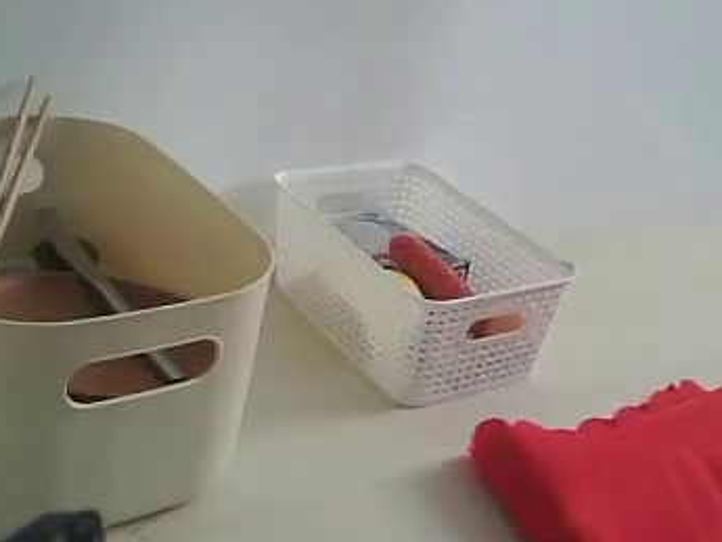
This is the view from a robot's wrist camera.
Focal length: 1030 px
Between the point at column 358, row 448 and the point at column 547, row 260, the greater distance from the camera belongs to the point at column 547, row 260.
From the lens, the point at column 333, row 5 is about 0.764 m away.
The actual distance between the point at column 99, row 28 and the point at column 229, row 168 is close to 0.146 m.
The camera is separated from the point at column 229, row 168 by 0.791 m.
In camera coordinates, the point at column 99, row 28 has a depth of 0.689 m.
